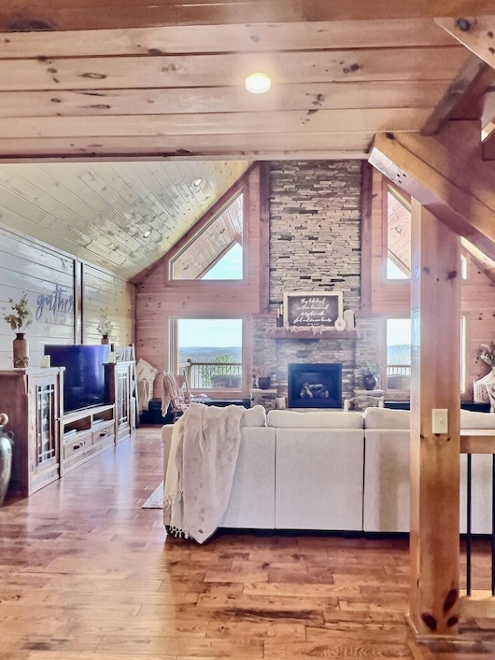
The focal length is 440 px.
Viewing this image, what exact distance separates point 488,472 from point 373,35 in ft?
9.40

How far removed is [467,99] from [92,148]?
5.52ft

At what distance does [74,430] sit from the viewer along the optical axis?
17.8 ft

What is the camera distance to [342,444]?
10.4ft

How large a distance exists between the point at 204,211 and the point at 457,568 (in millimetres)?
7494

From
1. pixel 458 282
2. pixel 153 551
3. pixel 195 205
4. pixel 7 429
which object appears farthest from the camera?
pixel 195 205

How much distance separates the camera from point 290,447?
3.23 meters

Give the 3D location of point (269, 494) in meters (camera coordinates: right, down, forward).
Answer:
(0.17, 1.23, 3.23)

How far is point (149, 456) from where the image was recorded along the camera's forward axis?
18.7 feet

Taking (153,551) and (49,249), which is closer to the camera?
(153,551)

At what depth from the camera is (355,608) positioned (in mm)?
2260

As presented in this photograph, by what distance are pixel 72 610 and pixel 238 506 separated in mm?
1301

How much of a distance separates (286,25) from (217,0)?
0.51 m

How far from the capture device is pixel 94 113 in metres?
1.92

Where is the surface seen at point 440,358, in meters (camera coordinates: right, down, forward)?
(0.90, 0.13, 2.03)

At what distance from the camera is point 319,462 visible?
10.5 feet

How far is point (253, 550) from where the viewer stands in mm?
3002

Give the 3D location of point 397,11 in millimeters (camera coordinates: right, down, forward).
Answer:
(322, -679, 977)

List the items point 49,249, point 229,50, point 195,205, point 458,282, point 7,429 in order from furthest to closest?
1. point 195,205
2. point 49,249
3. point 7,429
4. point 458,282
5. point 229,50

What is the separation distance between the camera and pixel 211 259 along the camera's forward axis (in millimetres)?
8852

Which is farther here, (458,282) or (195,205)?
(195,205)

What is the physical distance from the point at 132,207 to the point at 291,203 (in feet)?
11.2

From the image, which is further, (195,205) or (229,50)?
(195,205)
